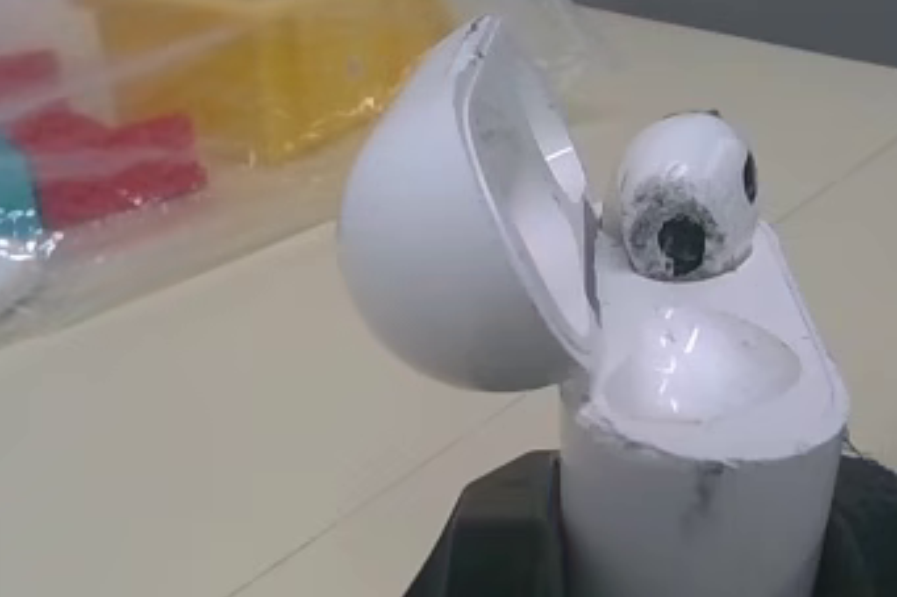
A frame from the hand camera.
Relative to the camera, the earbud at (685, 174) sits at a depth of 7.7 cm.
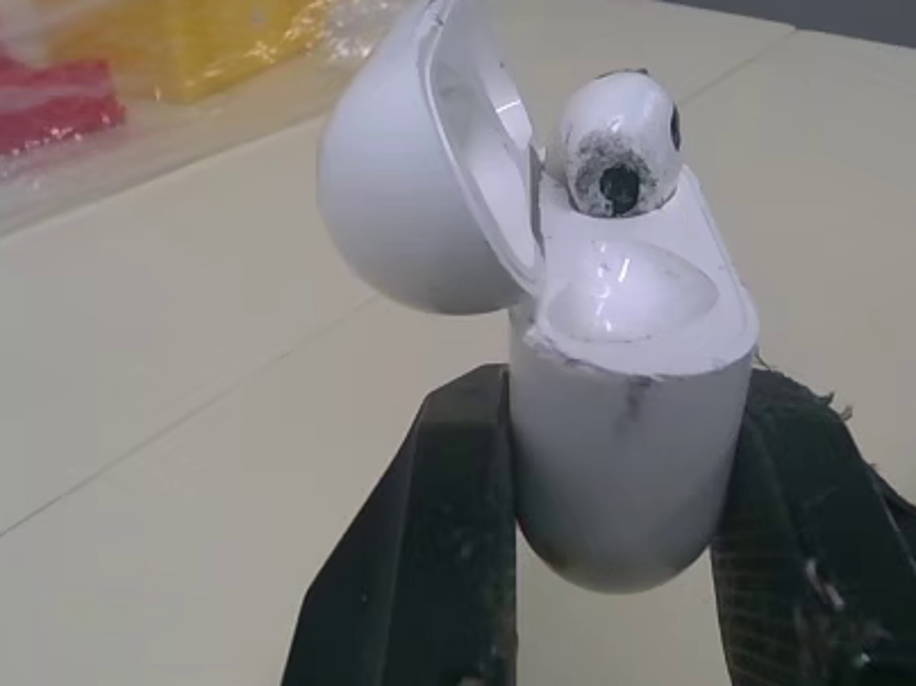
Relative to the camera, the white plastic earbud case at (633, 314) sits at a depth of 6.9 cm.
